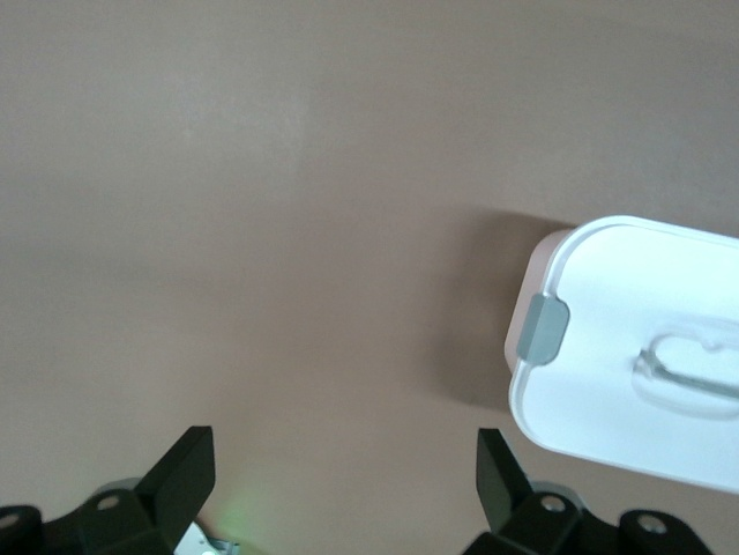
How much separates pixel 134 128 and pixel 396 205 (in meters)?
0.333

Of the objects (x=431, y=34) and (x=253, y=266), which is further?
(x=253, y=266)

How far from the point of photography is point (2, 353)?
610mm

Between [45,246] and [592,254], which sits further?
[45,246]

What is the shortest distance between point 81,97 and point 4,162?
13.3 cm

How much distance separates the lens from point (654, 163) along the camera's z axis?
526mm

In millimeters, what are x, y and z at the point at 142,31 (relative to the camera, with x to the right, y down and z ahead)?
(-269, -292, 517)

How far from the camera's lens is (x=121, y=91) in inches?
20.95

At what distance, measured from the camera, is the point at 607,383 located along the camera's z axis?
16.79 inches

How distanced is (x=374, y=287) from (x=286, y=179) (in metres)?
0.171

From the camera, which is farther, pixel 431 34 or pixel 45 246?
pixel 45 246

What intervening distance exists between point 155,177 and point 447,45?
0.384m

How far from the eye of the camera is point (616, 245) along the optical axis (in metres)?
0.397

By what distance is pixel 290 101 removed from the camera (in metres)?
0.527

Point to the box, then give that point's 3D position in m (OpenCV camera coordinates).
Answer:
(648, 347), at (0.259, 0.061, 0.417)

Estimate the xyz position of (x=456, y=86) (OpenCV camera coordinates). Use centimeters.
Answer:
(9.7, -22.8, 51.7)

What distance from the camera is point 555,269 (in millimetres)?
408

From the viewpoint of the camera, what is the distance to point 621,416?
43.4cm
